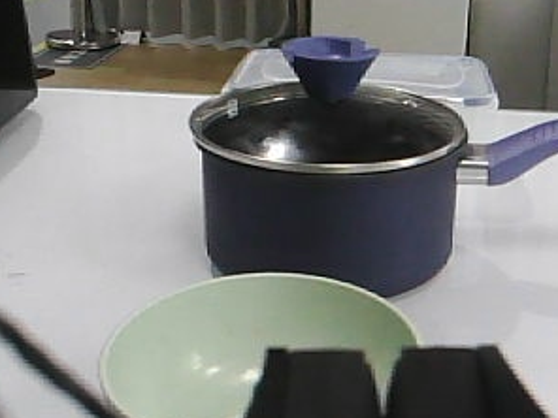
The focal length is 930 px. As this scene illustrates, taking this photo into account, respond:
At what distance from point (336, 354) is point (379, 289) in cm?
44.3

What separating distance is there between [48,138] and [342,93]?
35.1cm

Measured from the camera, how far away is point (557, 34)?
1.586 meters

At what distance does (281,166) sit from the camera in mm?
511

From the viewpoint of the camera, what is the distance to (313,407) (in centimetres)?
10.0

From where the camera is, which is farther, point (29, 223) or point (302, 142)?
point (29, 223)

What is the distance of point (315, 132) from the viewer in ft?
1.805

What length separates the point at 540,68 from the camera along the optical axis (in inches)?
63.03

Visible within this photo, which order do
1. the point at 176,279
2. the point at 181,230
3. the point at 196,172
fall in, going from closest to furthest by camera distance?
the point at 176,279
the point at 181,230
the point at 196,172

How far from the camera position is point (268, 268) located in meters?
0.548

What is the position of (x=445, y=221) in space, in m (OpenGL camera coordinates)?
(0.103, -0.008, -0.567)

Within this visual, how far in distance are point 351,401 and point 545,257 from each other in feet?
1.751

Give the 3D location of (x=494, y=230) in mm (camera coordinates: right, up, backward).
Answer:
(153, -16, -648)

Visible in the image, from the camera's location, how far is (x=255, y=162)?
0.517 meters

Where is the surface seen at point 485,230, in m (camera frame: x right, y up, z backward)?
(0.146, -0.016, -0.648)

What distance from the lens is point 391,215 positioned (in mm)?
525

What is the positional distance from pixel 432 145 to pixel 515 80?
3.687 feet

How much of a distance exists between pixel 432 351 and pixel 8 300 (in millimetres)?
483

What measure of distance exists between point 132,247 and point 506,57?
1114 millimetres

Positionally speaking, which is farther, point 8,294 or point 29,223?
point 29,223

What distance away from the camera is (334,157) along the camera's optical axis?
52.9cm

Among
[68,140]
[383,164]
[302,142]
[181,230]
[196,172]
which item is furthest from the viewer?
[68,140]

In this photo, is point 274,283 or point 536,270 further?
point 536,270
